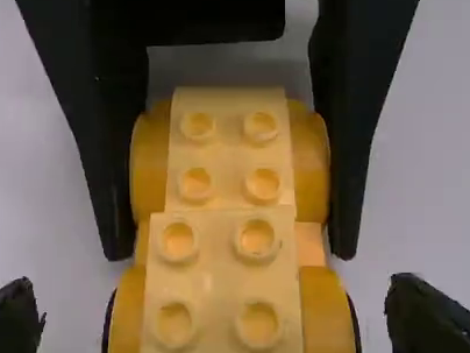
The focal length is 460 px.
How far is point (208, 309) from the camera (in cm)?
9.5
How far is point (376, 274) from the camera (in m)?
0.142
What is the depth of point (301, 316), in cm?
9.4
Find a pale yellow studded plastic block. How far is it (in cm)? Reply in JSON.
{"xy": [222, 350], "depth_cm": 9.1}
